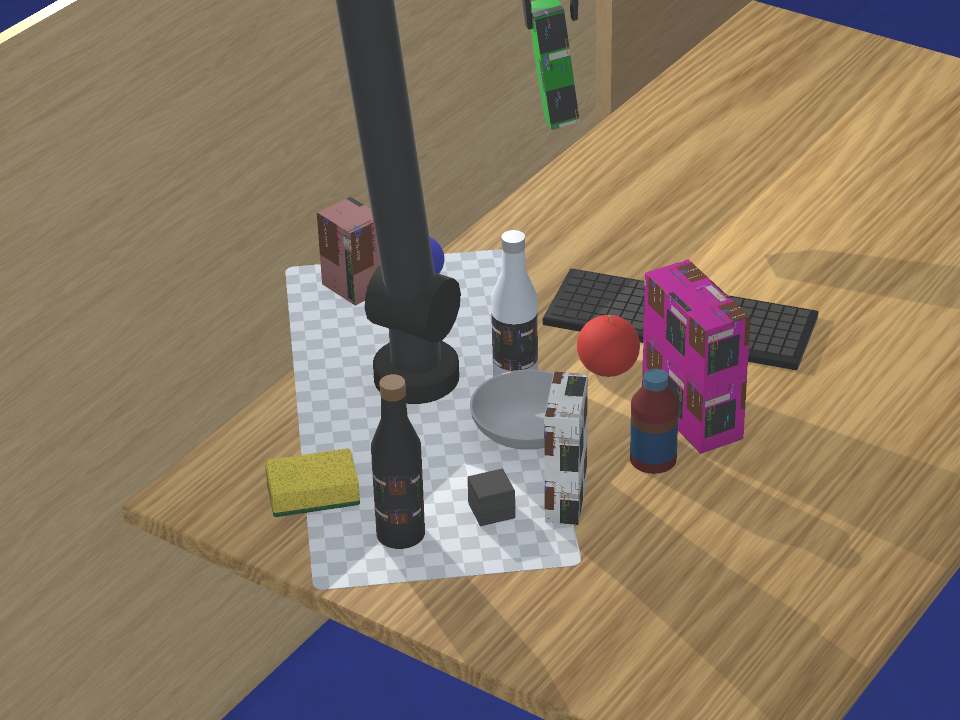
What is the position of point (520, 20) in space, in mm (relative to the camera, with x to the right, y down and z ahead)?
(70, -586, 3915)

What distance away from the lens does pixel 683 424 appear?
9.567 ft

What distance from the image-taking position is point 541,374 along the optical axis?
2977 mm

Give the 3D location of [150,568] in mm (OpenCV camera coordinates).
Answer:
(-511, 323, 3515)

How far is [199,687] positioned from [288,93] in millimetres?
1015

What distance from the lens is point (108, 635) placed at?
3.48m

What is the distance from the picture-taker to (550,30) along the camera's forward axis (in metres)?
3.08

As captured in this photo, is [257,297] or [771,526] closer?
[771,526]

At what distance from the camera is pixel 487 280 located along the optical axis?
3.23 meters

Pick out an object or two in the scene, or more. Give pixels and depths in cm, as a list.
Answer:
- bottle [514, 310]: 292.5 cm
- sponge [312, 482]: 280.7 cm

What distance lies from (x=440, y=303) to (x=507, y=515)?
30.8cm

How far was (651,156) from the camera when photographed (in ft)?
11.46

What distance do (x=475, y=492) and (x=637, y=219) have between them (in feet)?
2.37

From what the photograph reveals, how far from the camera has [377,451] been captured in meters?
2.69

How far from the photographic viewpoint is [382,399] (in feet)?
8.71

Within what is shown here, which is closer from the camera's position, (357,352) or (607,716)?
(607,716)

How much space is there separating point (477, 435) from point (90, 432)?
65.3cm

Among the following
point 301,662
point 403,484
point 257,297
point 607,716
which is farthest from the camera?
point 301,662
